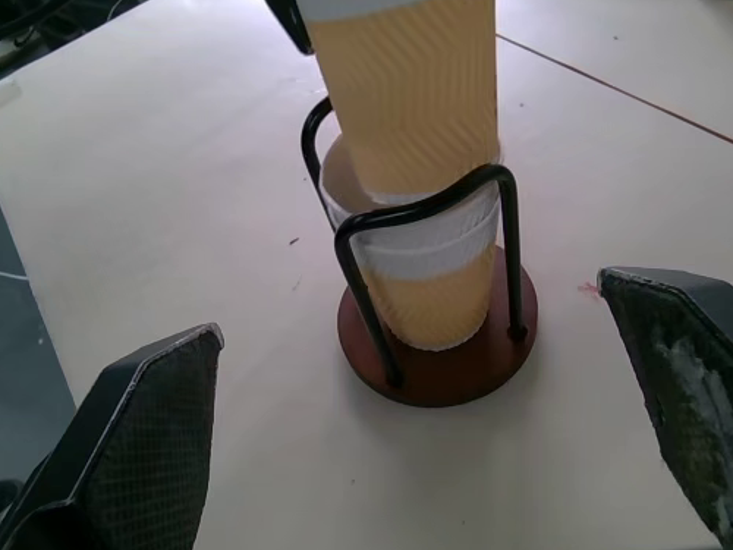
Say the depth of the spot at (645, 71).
about 38.8 cm
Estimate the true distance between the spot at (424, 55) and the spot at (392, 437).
about 16.0 cm
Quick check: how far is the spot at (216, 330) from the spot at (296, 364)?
about 18.1 cm
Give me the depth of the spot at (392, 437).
about 25.2 cm
